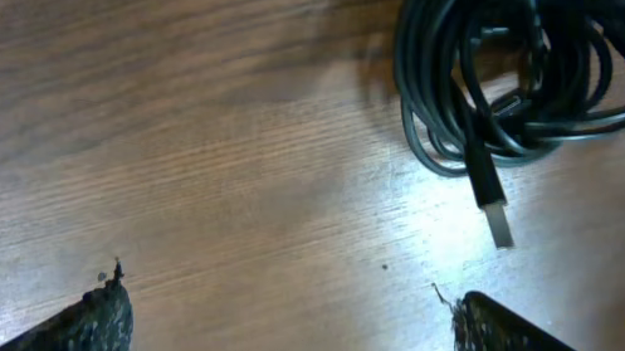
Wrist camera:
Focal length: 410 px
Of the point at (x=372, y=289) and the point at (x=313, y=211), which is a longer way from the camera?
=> The point at (x=372, y=289).
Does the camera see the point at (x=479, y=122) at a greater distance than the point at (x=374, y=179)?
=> No.
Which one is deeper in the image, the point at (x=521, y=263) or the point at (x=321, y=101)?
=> The point at (x=521, y=263).
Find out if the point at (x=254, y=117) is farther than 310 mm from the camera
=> No.
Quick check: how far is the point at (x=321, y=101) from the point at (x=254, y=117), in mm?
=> 25 mm.
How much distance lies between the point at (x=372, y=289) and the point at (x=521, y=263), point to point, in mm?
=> 85 mm.
